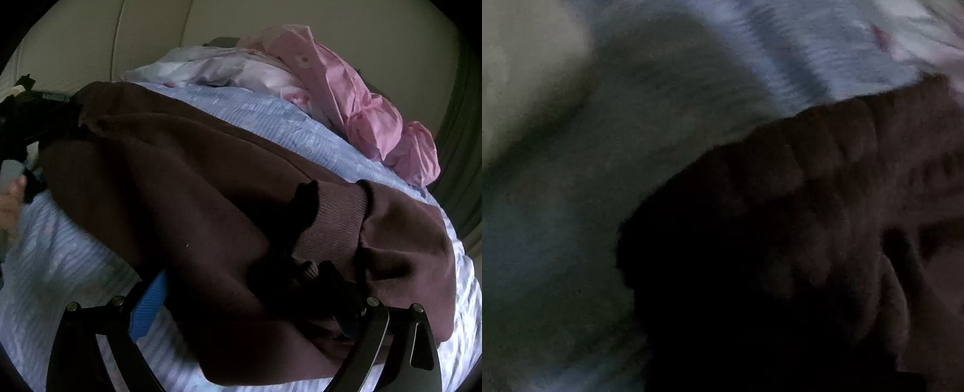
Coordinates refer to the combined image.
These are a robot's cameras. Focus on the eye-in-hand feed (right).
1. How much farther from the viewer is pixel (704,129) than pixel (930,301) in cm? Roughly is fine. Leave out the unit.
6
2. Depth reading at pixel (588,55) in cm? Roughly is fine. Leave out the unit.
13
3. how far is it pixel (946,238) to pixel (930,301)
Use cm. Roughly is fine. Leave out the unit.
3
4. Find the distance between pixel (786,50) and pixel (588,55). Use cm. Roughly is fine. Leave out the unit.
16
